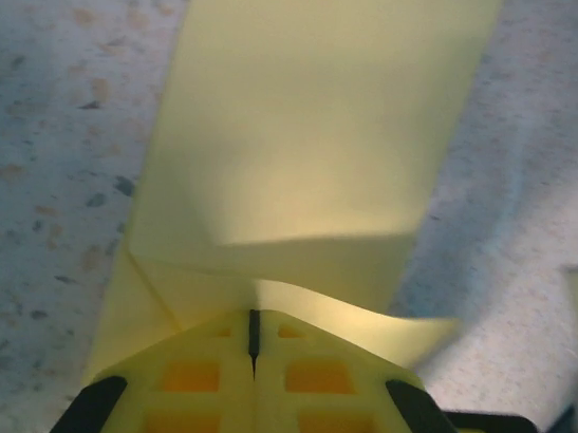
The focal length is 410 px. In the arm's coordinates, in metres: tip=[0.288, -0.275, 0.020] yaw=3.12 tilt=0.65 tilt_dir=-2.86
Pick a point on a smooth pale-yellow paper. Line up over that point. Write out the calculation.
Smooth pale-yellow paper: pixel (330, 48)
Spot straight below the gripper: (231, 312)
Offset right in the image ≈ 0.027 m
Offset up in the image ≈ 0.062 m
Image right, in the arm's axes = (cos(yaw), sin(yaw)) = (cos(3.12), sin(3.12)) = (-1.000, 0.022)
Image up, in the arm's axes = (-sin(yaw), cos(yaw)) = (-0.022, -1.000)
Move = offset right · image right + offset up · image up = 0.027 · (-1.000, 0.022) + 0.062 · (-0.022, -1.000) = (-0.028, -0.061) m
New position = tip + move = (0.288, -0.275) + (-0.028, -0.061) = (0.260, -0.336) m
Length of the move = √((-0.028)² + (-0.061)²) = 0.067 m
Lined up already (within 0.02 m)? 0.067 ≥ 0.02, so no
